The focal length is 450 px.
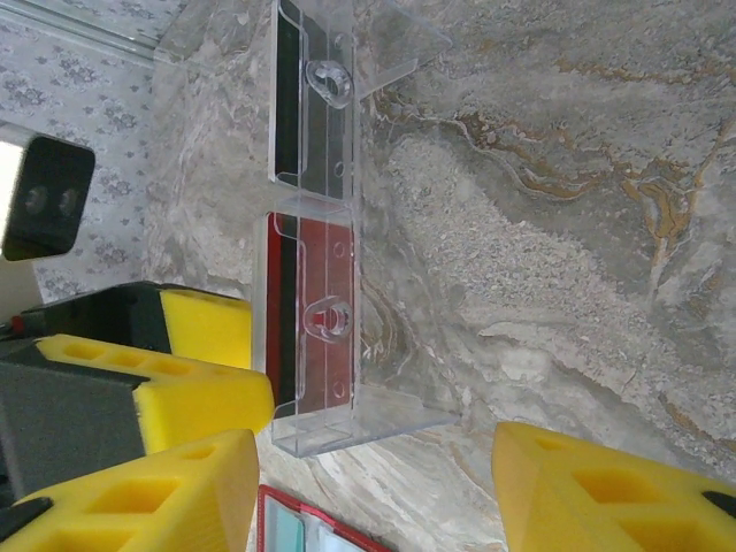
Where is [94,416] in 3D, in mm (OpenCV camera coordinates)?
(-67, 34, 108)

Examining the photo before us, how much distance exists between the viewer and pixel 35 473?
10.8cm

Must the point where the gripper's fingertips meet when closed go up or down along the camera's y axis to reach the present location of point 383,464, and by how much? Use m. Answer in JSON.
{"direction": "down", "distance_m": 0.078}

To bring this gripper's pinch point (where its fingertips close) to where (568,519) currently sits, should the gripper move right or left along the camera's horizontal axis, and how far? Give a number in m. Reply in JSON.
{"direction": "right", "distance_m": 0.026}

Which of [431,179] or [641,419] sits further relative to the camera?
[431,179]

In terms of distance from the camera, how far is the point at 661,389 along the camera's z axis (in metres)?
0.162

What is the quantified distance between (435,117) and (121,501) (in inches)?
9.21

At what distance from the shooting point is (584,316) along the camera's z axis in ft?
0.605

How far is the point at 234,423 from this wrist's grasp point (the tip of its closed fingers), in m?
0.051

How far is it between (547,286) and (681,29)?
10.7cm

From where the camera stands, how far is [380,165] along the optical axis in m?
0.286

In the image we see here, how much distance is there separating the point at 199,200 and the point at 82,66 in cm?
39.8

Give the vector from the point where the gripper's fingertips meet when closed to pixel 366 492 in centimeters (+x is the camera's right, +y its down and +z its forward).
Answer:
(-0.3, 10.0, 18.7)

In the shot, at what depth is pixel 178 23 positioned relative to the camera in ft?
2.061

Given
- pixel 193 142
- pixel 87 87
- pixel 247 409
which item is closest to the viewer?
pixel 247 409

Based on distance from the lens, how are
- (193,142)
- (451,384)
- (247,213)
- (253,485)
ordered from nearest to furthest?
1. (253,485)
2. (451,384)
3. (247,213)
4. (193,142)

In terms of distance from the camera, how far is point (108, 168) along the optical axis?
0.729 metres

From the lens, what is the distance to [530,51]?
0.209 meters

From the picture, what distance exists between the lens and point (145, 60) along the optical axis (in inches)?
29.64

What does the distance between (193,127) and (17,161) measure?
45.9 centimetres

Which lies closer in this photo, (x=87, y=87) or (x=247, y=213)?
(x=247, y=213)

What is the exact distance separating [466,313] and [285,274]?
102 mm

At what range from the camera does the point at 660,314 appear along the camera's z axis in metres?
0.164

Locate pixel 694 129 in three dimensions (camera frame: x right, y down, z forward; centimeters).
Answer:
(11.6, -5.3, 15.8)

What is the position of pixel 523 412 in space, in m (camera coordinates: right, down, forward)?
(0.070, 0.061, 0.203)

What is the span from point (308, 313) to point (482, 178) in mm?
121

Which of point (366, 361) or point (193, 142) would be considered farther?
point (193, 142)
